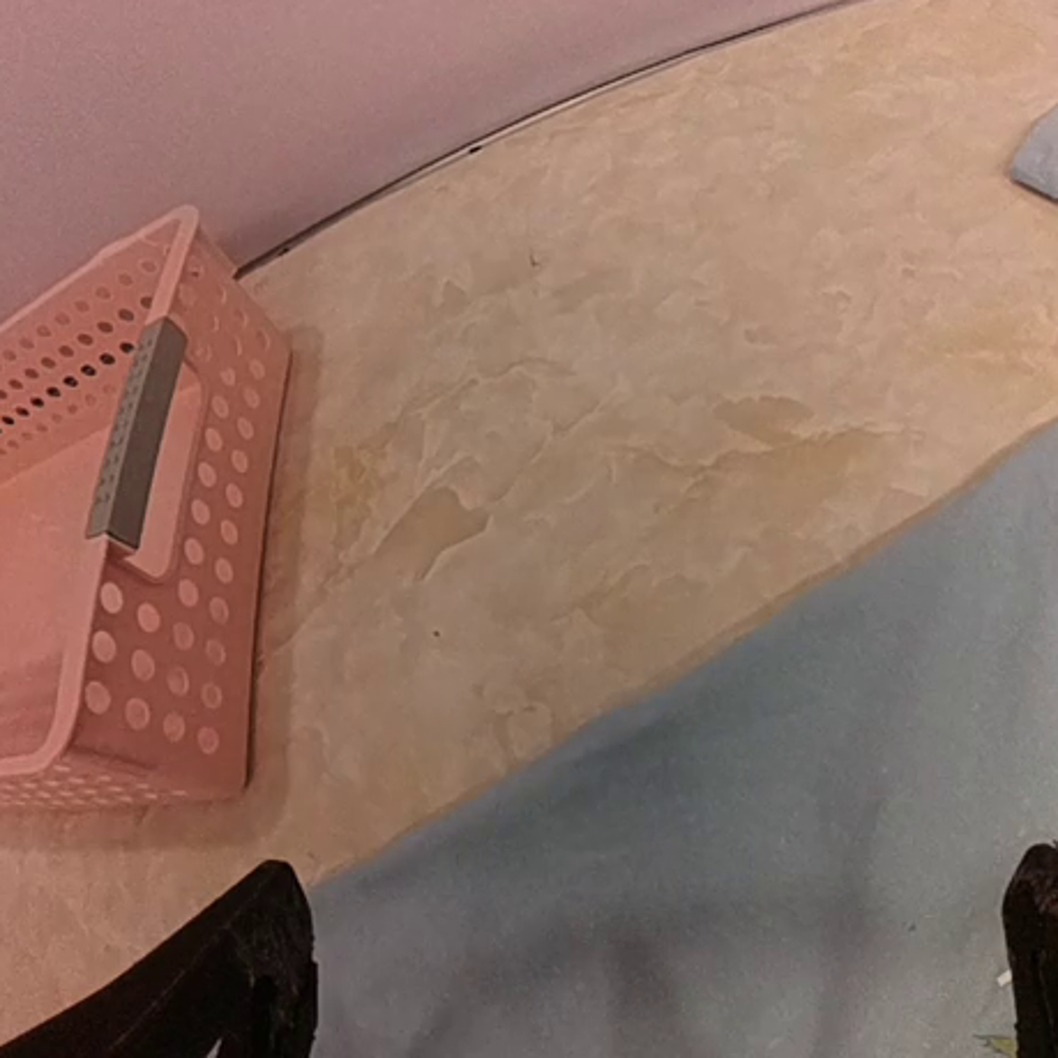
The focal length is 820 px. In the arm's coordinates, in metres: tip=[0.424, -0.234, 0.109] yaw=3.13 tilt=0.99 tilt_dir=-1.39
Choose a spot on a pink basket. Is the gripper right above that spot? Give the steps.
Pink basket: pixel (77, 655)
Going straight down, the gripper lands at: (771, 911)
Offset right in the picture ≈ -0.158 m
Offset up in the picture ≈ 0.051 m
Picture right, in the arm's axes = (cos(yaw), sin(yaw)) = (cos(3.13), sin(3.13)) = (-1.000, 0.012)
Picture up, in the arm's axes = (-sin(yaw), cos(yaw)) = (-0.012, -1.000)
Move = offset right × picture right + offset up × picture up = -0.158 × (-1.000, 0.012) + 0.051 × (-0.012, -1.000) = (0.157, -0.053) m
New position = tip + move = (0.424, -0.234) + (0.157, -0.053) = (0.581, -0.287) m
Length of the move = √(0.157² + (-0.053)²) = 0.166 m
Lined up (within 0.02 m)? 0.166 ≥ 0.02, so no
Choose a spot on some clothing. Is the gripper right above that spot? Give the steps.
Clothing: pixel (764, 860)
Going straight down, the gripper lands at: (771, 911)
Offset right in the picture ≈ -0.001 m
Offset up in the picture ≈ 0.013 m
Picture right, in the arm's axes = (cos(yaw), sin(yaw)) = (cos(3.13), sin(3.13)) = (-1.000, 0.012)
Picture up, in the arm's axes = (-sin(yaw), cos(yaw)) = (-0.012, -1.000)
Move = offset right × picture right + offset up × picture up = -0.001 × (-1.000, 0.012) + 0.013 × (-0.012, -1.000) = (0.001, -0.013) m
New position = tip + move = (0.424, -0.234) + (0.001, -0.013) = (0.425, -0.247) m
Length of the move = √(0.001² + (-0.013)²) = 0.013 m
Lined up (within 0.02 m)? 0.013 < 0.02, so yes
